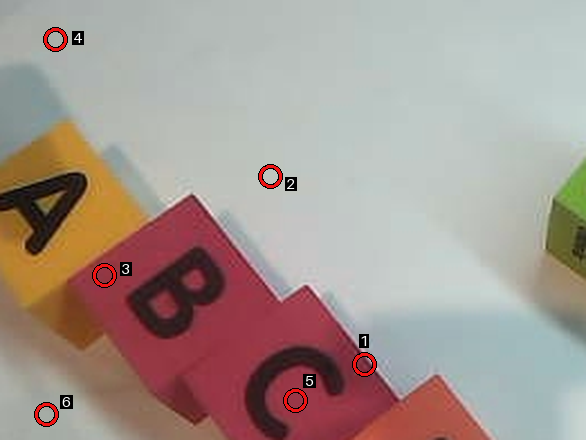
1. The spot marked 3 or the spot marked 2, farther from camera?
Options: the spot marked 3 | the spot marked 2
the spot marked 2
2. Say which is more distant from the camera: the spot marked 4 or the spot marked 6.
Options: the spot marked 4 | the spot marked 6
the spot marked 4
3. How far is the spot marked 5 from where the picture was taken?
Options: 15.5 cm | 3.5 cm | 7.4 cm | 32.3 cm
32.3 cm
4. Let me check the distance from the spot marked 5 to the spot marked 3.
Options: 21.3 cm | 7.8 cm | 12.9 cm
7.8 cm
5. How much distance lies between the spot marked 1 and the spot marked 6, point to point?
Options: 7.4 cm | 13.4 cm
13.4 cm
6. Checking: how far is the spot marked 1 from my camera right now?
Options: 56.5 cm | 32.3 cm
32.3 cm
